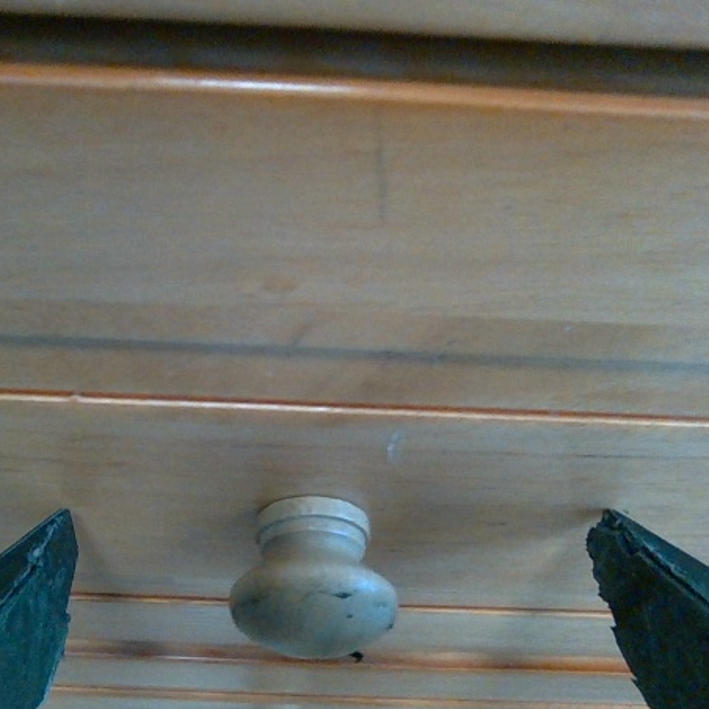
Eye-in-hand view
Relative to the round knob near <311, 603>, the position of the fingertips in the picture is higher.
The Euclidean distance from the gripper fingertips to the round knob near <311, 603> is 1.9cm.
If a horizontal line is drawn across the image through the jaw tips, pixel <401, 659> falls below it.
